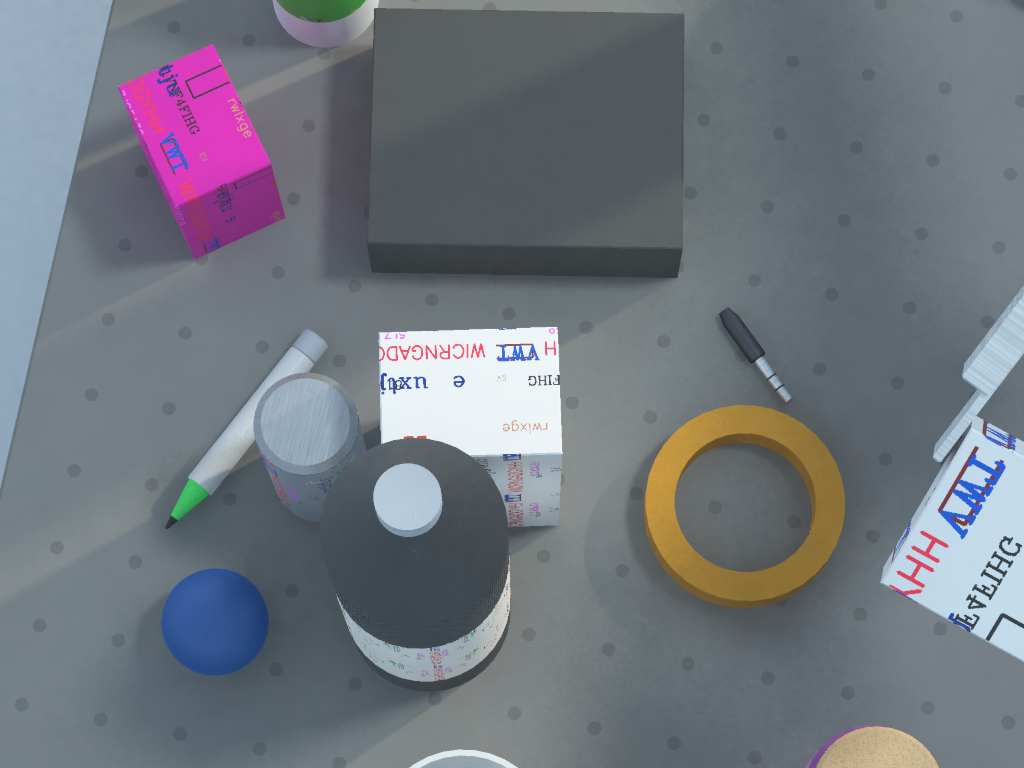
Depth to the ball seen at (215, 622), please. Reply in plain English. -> Approximately 1.57 m.
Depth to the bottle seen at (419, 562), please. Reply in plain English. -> Approximately 1.36 m.
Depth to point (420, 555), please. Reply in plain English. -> Approximately 1.36 m.
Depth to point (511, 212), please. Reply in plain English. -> Approximately 1.62 m.
